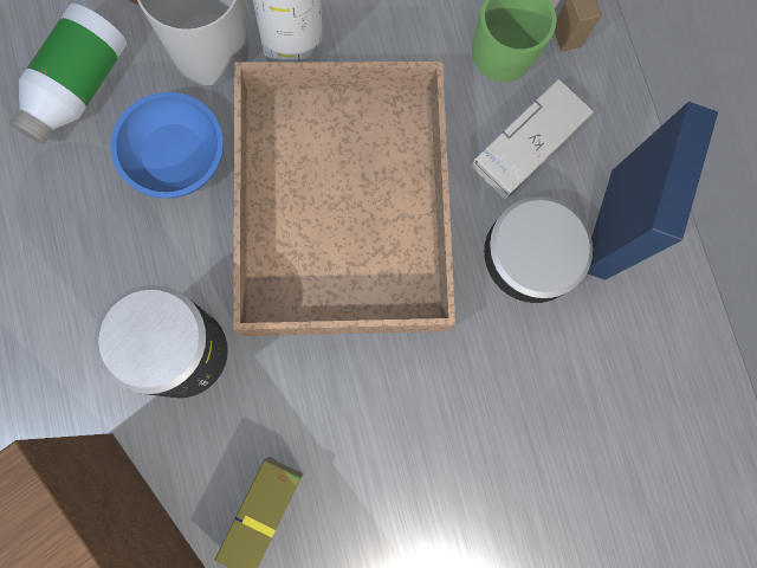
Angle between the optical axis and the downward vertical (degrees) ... 11
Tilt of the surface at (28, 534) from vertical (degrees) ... 90
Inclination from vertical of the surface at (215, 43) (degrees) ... 3
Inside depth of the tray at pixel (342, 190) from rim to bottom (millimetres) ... 41
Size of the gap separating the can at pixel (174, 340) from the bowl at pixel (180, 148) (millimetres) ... 87
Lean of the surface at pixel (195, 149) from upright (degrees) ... 90
